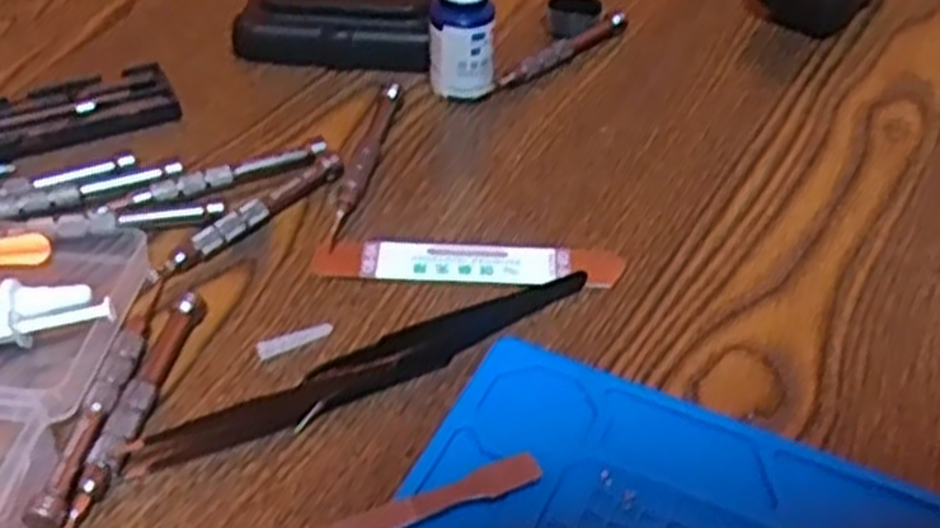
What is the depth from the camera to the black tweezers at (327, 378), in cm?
33.5
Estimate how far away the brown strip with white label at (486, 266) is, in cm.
37.9
